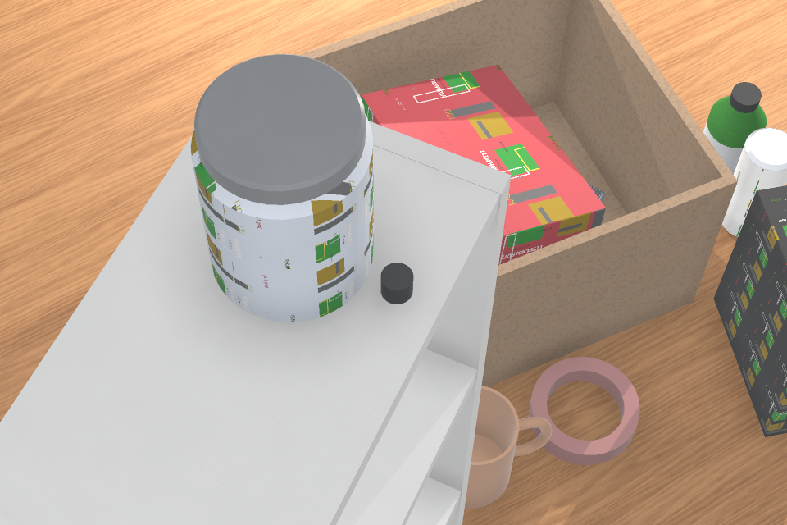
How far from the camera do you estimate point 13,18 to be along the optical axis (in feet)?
5.593

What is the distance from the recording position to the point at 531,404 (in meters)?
1.424

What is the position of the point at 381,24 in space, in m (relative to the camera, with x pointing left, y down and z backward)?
(0.014, -0.279, -1.707)

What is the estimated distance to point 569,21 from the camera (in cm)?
152.6

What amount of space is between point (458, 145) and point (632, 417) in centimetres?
31.4

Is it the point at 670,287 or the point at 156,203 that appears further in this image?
the point at 670,287

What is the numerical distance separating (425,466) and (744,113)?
27.79 inches

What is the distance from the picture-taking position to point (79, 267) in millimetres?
1528

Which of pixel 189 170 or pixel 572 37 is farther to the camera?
pixel 572 37

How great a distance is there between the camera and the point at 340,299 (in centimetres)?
75.0

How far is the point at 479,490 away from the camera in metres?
1.357

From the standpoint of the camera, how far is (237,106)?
0.678 meters

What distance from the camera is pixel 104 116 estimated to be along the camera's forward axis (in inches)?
64.23

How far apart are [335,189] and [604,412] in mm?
829

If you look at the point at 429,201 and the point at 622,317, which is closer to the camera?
the point at 429,201

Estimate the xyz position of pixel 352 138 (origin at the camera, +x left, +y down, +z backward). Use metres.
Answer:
(0.019, -0.057, -0.670)

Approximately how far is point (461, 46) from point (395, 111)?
0.121 m
